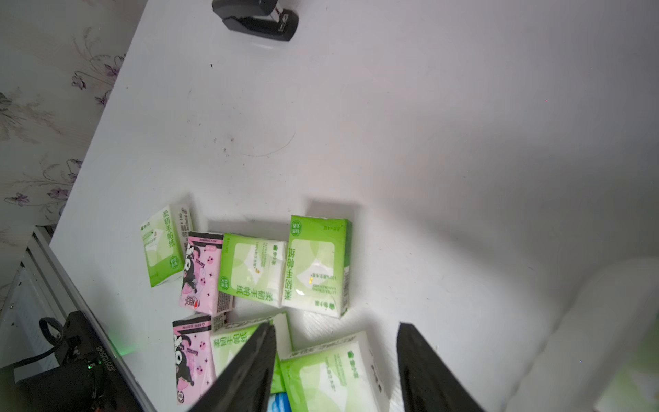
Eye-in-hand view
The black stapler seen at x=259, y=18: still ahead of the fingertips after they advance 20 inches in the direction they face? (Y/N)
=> N
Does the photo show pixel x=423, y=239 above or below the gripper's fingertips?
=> In the photo, pixel x=423, y=239 is above the gripper's fingertips.
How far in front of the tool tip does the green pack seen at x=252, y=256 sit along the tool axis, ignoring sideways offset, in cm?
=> In the pointing direction, the distance still to close between the jaws and the green pack seen at x=252, y=256 is 10.3 centimeters.
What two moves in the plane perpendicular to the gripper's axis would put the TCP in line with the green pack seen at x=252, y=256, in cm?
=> The sideways and vertical offset from the gripper's axis to the green pack seen at x=252, y=256 is 7.0 centimeters to the left and 4.4 centimeters down.
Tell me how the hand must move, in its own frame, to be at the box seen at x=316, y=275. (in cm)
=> In the tool frame, the offset from the fingertips to the box seen at x=316, y=275 is 1.1 centimeters to the left, 4.1 centimeters down and 7.8 centimeters forward.
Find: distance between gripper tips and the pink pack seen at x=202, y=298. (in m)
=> From the fingertips, the distance to the pink pack seen at x=202, y=298 comes to 0.183 meters.
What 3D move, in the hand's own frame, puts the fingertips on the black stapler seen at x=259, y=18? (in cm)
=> The fingertips will meet the black stapler seen at x=259, y=18 after a gripper-frame move of 7.9 centimeters to the left, 14.6 centimeters up and 24.6 centimeters forward.
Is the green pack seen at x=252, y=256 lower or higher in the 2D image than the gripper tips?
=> In the 2D image, the green pack seen at x=252, y=256 appears higher than the gripper tips.
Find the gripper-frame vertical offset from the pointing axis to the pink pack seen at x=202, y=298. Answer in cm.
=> The up/down move of the end effector in its own frame that lines it up with the pink pack seen at x=202, y=298 is 8.8 centimeters down.
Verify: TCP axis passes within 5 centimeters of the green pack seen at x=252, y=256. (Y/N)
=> N
